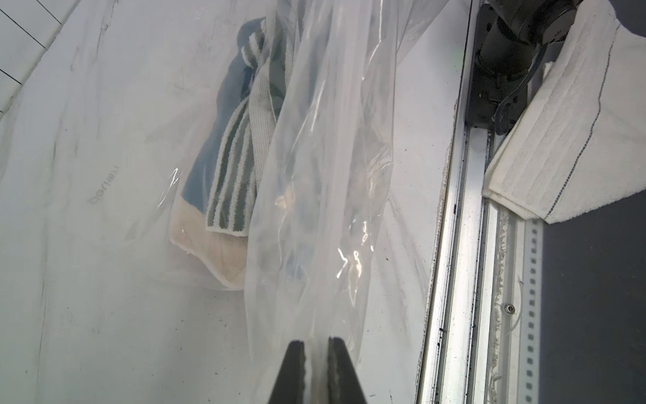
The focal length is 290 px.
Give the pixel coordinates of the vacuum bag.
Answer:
(329,112)

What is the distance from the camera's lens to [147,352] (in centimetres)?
32.8

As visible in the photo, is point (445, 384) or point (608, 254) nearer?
point (445, 384)

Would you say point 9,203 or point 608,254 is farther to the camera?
point 9,203

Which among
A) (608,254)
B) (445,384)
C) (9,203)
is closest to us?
(445,384)

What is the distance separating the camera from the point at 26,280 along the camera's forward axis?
355 mm

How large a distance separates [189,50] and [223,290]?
352 millimetres

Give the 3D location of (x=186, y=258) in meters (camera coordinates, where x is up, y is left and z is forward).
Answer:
(-0.064, 0.167, 0.355)

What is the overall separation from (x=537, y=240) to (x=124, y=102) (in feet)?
1.891

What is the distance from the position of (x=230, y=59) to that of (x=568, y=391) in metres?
0.547

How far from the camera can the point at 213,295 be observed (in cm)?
34.2

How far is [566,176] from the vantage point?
14.33 inches

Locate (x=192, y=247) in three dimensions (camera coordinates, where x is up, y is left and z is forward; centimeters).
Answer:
(-4.6, 14.4, 32.0)

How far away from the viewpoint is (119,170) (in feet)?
1.286

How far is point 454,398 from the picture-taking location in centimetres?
31.3

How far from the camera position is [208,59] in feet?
1.441

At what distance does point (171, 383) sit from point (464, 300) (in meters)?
0.328

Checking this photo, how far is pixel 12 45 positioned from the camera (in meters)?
0.449
